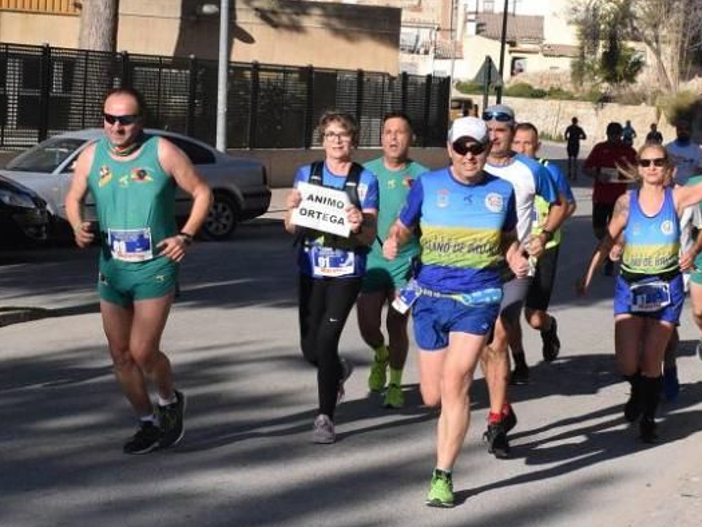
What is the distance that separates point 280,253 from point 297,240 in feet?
39.1

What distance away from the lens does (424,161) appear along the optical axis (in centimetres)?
4377

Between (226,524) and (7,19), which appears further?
(7,19)

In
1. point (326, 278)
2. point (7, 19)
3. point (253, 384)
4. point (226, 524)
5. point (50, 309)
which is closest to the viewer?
point (226, 524)

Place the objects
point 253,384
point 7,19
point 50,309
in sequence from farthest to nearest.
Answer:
point 7,19 > point 50,309 > point 253,384

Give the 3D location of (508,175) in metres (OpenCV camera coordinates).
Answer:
(0.93, -0.51, 10.69)

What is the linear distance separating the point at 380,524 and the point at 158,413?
193cm

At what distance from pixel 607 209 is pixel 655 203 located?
387 inches

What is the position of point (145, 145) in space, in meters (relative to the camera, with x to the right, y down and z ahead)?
(-1.08, -0.62, 9.58)

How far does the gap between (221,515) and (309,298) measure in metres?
2.51

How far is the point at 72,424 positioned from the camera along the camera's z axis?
1073 cm

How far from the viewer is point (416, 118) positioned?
44.5 meters

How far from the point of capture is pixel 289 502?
8829mm

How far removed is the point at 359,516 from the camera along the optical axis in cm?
857

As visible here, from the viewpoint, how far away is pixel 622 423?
11.5 meters

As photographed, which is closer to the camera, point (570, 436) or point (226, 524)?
point (226, 524)

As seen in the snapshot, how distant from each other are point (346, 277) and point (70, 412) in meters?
2.04

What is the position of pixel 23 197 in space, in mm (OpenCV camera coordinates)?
(-3731, -754, 20871)

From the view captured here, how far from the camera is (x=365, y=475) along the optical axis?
9.54 meters

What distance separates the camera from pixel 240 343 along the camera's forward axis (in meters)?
14.4

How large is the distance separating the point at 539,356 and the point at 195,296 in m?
4.43

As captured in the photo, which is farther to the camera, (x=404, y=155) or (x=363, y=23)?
(x=363, y=23)

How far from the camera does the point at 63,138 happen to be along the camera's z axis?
79.1 ft
